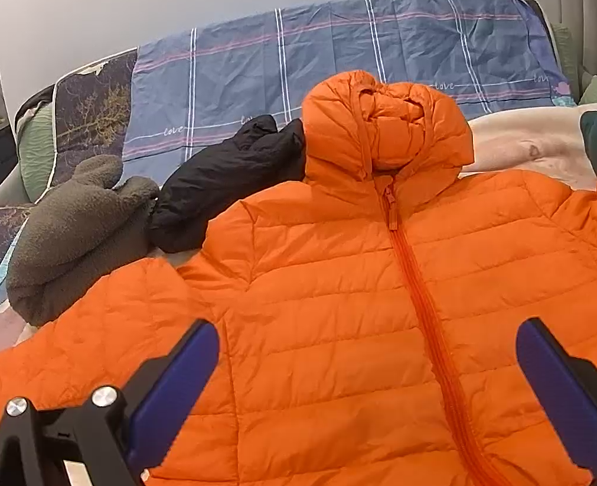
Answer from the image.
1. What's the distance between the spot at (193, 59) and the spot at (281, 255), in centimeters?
101.9
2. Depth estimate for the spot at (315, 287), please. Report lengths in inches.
12.8
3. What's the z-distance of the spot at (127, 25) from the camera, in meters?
1.126
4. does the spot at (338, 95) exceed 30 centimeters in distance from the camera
Yes
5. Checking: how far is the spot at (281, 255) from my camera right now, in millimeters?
368
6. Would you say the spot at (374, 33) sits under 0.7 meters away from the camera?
No
